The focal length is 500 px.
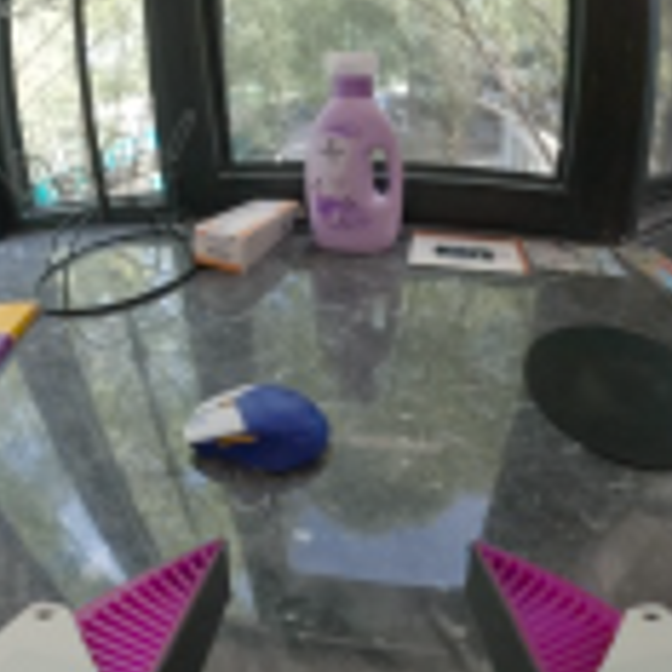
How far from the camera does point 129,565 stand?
0.912ft

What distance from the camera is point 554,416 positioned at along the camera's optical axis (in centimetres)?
38.7

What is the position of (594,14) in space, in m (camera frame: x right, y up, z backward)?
(0.348, 0.449, -0.510)

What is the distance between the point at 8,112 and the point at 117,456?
2.760ft

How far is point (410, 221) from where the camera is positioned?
764 mm

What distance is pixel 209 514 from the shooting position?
1.039ft

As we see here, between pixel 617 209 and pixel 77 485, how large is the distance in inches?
31.22

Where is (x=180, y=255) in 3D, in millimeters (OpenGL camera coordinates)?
(-225, 119, -702)

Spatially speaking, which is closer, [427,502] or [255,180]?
[427,502]

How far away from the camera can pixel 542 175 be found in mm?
719

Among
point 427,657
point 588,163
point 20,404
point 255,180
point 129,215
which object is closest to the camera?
point 427,657

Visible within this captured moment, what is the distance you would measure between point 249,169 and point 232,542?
0.628 m

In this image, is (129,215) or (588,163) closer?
(588,163)

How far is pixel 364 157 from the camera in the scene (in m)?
0.613

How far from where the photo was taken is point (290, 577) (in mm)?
274

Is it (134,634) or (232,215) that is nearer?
(134,634)

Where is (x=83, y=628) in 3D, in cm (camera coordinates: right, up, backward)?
(-5.9, -6.7, -9.1)

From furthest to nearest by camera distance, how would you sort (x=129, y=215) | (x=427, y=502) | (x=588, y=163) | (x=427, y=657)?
(x=129, y=215), (x=588, y=163), (x=427, y=502), (x=427, y=657)

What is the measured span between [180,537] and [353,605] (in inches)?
4.81

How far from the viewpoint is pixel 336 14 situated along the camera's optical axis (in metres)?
0.639

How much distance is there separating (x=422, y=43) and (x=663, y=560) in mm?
710

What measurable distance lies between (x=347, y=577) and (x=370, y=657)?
2.19 inches

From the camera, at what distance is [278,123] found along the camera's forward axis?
75.4 cm
